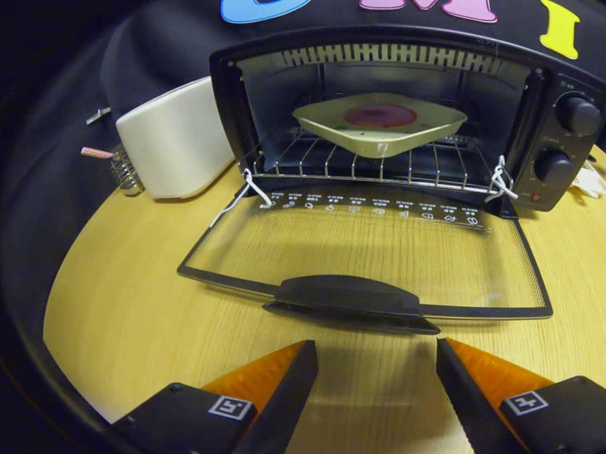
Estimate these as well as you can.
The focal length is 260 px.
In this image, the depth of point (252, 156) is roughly 254 mm.
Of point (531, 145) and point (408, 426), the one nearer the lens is point (408, 426).
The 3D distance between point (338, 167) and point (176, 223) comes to 211 mm.
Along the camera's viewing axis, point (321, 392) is 132 mm out.
